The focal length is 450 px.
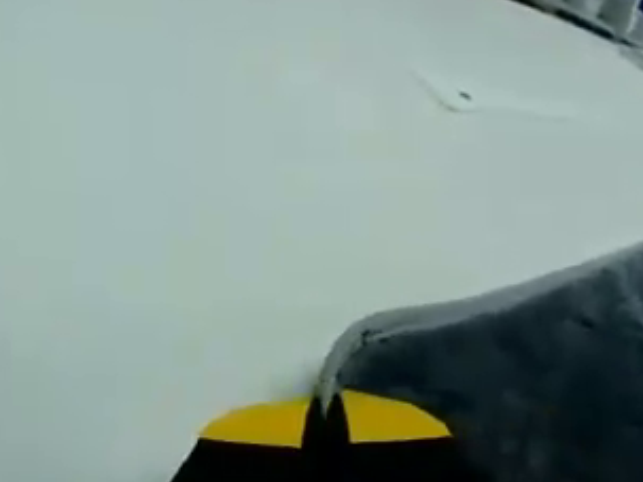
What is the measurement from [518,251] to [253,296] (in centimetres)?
14.0

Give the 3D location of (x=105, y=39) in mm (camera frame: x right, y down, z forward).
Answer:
(-151, -136, 262)

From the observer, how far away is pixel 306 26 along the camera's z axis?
36.6 centimetres

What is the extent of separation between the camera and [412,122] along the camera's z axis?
0.933 ft

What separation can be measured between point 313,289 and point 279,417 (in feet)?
0.233

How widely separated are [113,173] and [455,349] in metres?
0.154

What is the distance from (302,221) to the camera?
0.191 m

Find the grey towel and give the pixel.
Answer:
(629, 432)

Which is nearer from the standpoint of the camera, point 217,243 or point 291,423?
point 291,423

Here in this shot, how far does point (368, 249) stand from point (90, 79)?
184mm

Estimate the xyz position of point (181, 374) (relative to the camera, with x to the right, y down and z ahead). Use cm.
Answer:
(-4.3, 4.2, 13.0)

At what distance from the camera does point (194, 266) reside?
0.159 m

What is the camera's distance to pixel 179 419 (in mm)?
119

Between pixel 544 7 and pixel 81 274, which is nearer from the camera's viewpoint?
pixel 81 274

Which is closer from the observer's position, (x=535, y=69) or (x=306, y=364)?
(x=306, y=364)

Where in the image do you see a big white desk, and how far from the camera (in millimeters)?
(119, 134), 198 millimeters

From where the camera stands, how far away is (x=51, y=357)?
11.8 centimetres

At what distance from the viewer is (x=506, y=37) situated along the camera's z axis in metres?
0.588

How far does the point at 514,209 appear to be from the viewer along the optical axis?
0.802ft
